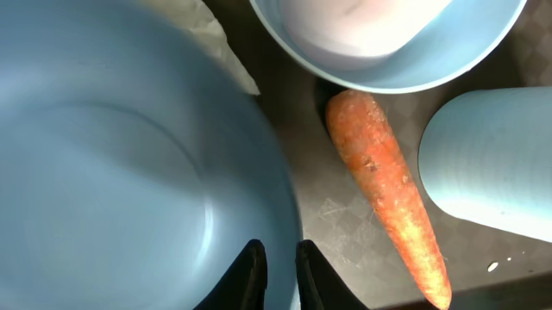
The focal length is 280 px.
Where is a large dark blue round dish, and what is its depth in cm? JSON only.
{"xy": [144, 179], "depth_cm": 14.8}
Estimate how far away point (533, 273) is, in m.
0.173
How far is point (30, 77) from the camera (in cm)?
13.3
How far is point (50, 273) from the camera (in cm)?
14.4
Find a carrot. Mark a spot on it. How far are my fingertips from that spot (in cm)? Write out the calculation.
Where the fingertips would meet: pixel (275, 254), depth ≈ 9.5 cm
Carrot: pixel (359, 128), depth ≈ 13.2 cm
Ahead = object depth - fingertip depth = 13.2 - 9.5 = 3.7 cm
Right of the fingertips ≈ 3.9 cm
Down from the fingertips ≈ -4.6 cm
Distance = √(ahead² + right² + down²) = √(3.7² + 3.9² + (-4.6)²) = 7.1 cm
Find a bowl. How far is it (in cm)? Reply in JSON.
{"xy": [468, 29], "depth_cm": 11.6}
